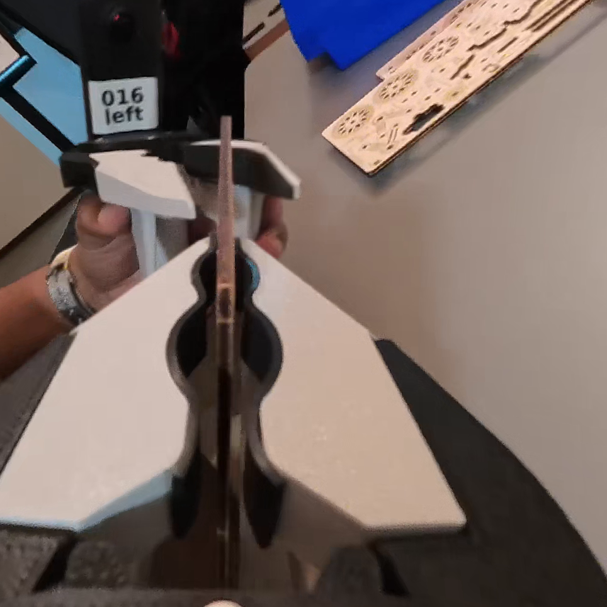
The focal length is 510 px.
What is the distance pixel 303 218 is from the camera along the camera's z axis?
0.35 m

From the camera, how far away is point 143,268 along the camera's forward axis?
20.4 centimetres

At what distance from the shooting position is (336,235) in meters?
0.32

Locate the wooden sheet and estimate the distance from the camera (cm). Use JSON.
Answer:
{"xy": [225, 203], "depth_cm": 13.1}

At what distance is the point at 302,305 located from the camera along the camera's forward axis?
105mm

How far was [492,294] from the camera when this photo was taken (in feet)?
0.75

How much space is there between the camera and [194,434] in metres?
0.07

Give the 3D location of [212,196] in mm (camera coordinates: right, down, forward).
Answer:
(-45, -52, 236)

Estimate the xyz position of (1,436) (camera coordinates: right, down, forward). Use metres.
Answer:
(-0.045, 0.019, 0.070)

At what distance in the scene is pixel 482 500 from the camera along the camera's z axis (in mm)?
72

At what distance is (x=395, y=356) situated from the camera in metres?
0.10
